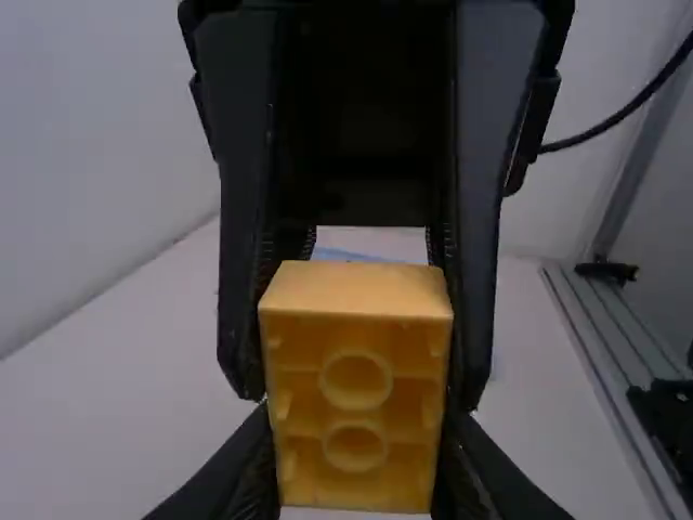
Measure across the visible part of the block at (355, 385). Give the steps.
True size ≈ 3.1 cm
Edge pixels: (267, 383), (445, 389)
Size in pixels = √((445 - 267)² + (389 - 383)²) = 178 px
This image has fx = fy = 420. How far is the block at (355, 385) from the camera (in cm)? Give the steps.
Distance = focal length × true size / size in pixels = 420 × 3.1 / 178 = 7.3 cm
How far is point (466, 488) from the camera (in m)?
0.065
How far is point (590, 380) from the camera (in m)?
0.569
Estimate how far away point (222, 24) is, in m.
0.093
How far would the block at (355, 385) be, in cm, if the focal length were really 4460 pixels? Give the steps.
Distance = focal length × true size / size in pixels = 4460 × 3.1 / 178 = 77.7 cm
